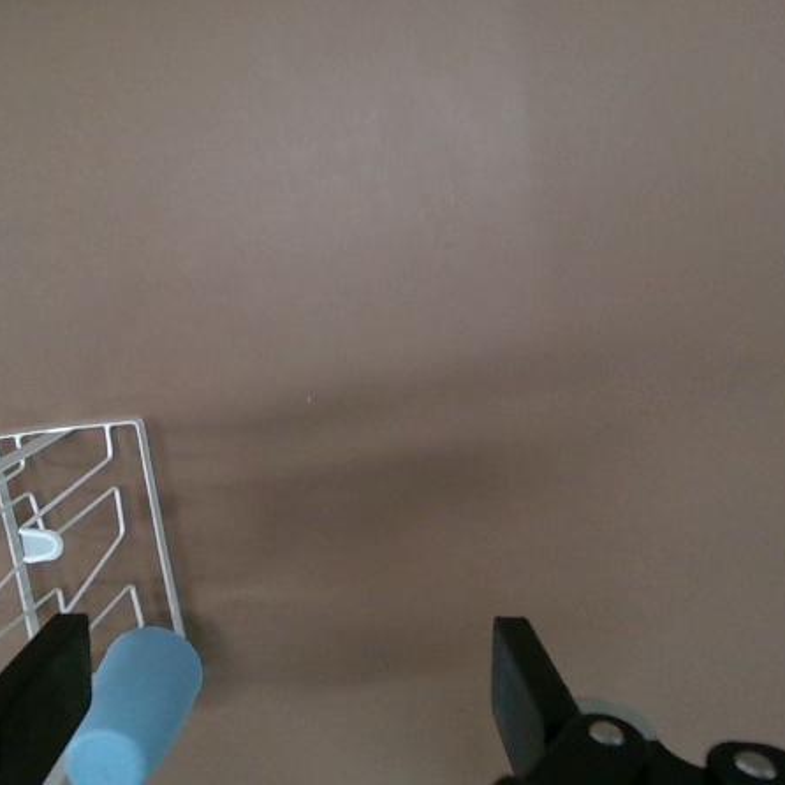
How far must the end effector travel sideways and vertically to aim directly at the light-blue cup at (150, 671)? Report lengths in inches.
Left: 4.4 inches; down: 6.2 inches.

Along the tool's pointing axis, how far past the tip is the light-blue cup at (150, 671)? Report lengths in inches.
~10.4 inches.

